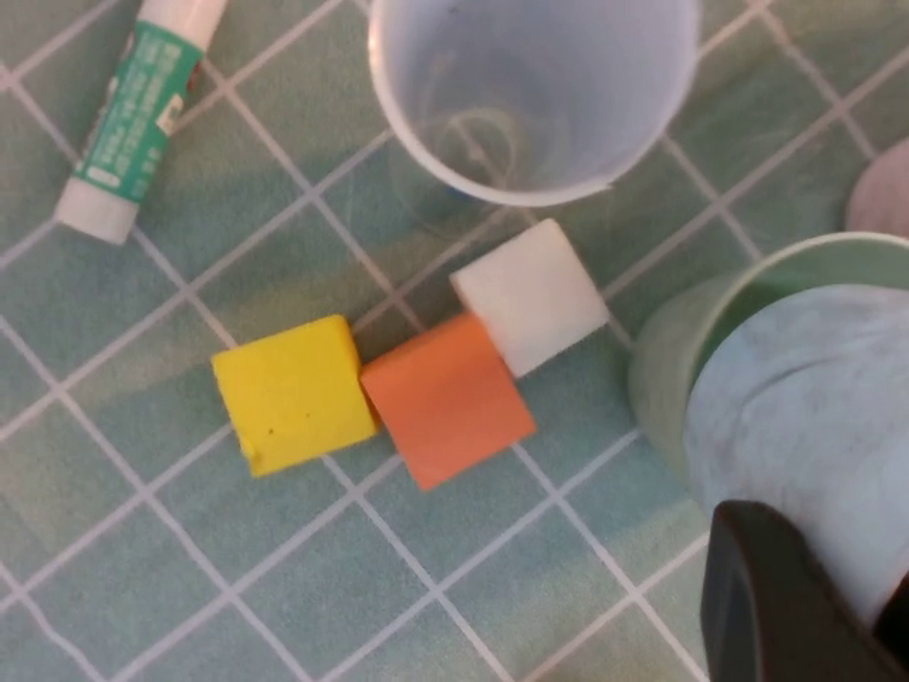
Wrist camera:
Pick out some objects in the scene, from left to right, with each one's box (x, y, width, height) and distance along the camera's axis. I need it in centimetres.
green glue stick: [55, 0, 172, 244]; 24.0 cm
yellow cube: [212, 315, 166, 161]; 22.5 cm
orange cube: [361, 314, 174, 176]; 22.9 cm
white cube: [452, 220, 156, 157]; 23.7 cm
pale green cup: [629, 232, 280, 250]; 20.6 cm

